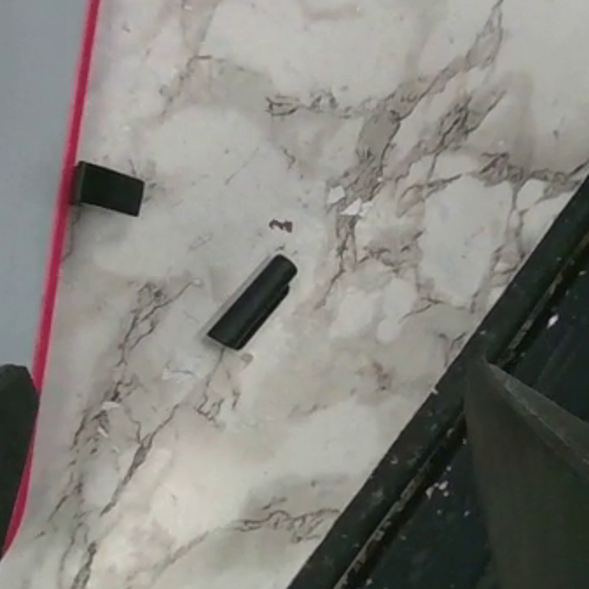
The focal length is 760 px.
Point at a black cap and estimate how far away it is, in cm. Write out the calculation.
Location: (252, 301)
Opposite edges: (221, 343), (291, 262)
Span in pixels = sqrt((291 - 221)^2 + (343 - 262)^2) = 107 px
Physical span ≈ 4.0 cm
Depth = focal length * physical span / span in pixels = 760 * 4.0 / 107 = 28.4 cm
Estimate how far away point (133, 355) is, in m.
0.279
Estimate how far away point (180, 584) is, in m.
0.281
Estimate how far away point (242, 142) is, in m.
0.294
